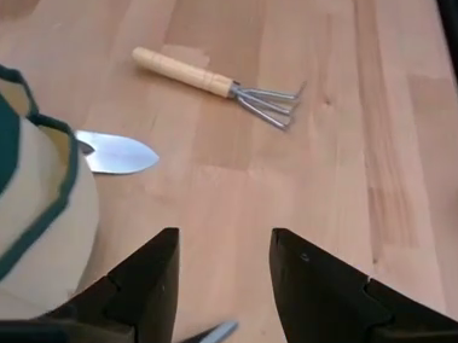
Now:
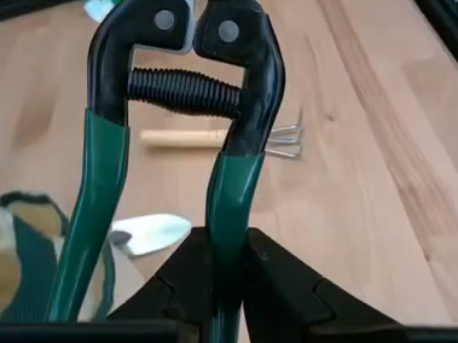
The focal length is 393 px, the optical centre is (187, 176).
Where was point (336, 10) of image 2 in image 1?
[366, 0]
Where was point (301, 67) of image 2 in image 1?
[316, 43]
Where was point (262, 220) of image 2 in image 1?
[233, 177]
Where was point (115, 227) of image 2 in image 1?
[80, 136]
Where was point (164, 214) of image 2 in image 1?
[135, 140]
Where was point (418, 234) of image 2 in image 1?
[373, 237]
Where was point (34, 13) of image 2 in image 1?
out of view
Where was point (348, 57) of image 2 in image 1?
[363, 50]
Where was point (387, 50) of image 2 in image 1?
[401, 57]
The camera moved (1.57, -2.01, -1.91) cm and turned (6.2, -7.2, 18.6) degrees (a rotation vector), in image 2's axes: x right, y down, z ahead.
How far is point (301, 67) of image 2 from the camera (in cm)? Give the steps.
Same point in image 1: (316, 43)
Lens distortion: small
With the camera's turn undone = (316, 43) rotated by (-6.2, 7.2, -18.6) degrees = (323, 42)
Disparity in y = 42 - 67 = -25 px
Pixels from centre = 42 - 176 = -134 px
Depth = (focal length * move down - pixels from centre * move ahead) / disparity = (393 * (-2.01) - (-134) * (-1.91)) / (-25) = (-789.93 - 255.94) / (-25) = -1045.87 / (-25) = 41.8 cm
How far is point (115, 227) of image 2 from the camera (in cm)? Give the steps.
Same point in image 1: (80, 136)
Lens distortion: small
With the camera's turn undone = (80, 136) rotated by (-6.2, 7.2, -18.6) degrees = (131, 206)
Disparity in y = 206 - 227 = -21 px
Pixels from centre = 206 - 176 = 30 px
Depth = (focal length * move down - pixels from centre * move ahead) / disparity = (393 * (-2.01) - 30 * (-1.91)) / (-21) = (-789.93 - (-57.3)) / (-21) = -732.63 / (-21) = 34.9 cm
